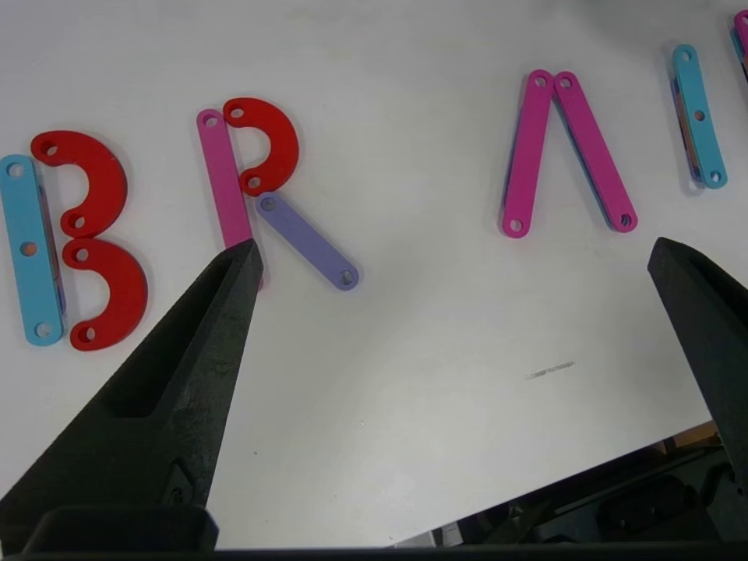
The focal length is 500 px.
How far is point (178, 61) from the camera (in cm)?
34.7
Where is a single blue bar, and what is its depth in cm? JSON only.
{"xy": [698, 118], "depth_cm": 40.0}
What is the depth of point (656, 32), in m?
0.41
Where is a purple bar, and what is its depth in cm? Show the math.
Location: (306, 241)
Edges: (260, 196), (355, 286)
Apparent size = √((355 - 260)² + (286 - 196)²) = 131 px
Actual size ≈ 8.8 cm
Depth = focal length · actual size / apparent size = 500 · 8.8 / 131 = 33.6 cm
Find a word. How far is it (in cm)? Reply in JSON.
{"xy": [528, 156], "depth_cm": 36.5}
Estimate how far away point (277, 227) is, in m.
0.34
